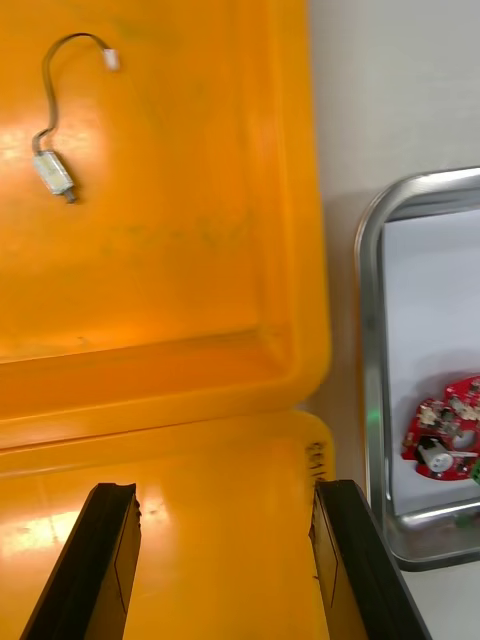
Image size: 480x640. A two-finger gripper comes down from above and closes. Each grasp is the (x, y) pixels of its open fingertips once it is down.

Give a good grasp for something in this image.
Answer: [[34, 195], [88, 163]]

